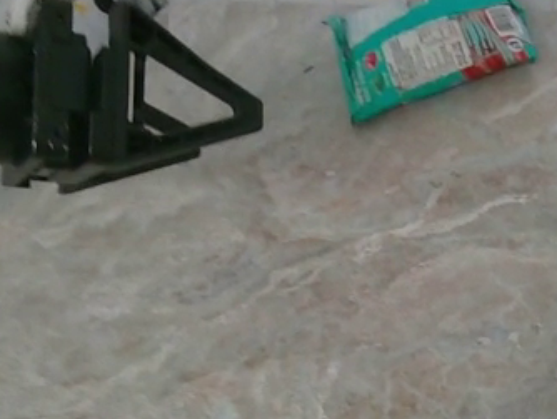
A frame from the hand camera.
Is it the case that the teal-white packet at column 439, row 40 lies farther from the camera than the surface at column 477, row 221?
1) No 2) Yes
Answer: 2) Yes
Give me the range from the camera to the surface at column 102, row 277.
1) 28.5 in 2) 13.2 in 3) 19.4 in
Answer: 3) 19.4 in
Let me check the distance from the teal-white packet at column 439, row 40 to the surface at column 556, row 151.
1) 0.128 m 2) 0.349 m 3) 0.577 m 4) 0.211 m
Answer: 1) 0.128 m
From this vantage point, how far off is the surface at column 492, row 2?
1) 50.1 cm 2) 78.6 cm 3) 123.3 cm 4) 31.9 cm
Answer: 1) 50.1 cm
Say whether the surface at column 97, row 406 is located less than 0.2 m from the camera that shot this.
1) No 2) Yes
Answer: 1) No
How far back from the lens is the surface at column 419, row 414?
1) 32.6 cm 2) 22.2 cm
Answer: 1) 32.6 cm
